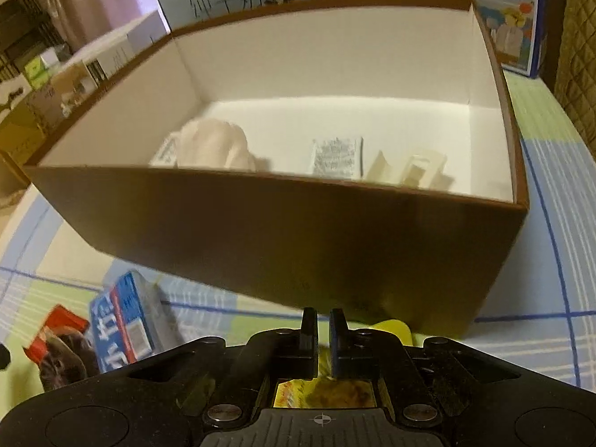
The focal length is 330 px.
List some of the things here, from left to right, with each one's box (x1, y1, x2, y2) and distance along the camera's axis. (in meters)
- red packet: [24, 305, 89, 365], 0.221 m
- blue toothpaste box: [89, 270, 179, 372], 0.188 m
- white printed packet: [309, 137, 362, 180], 0.272 m

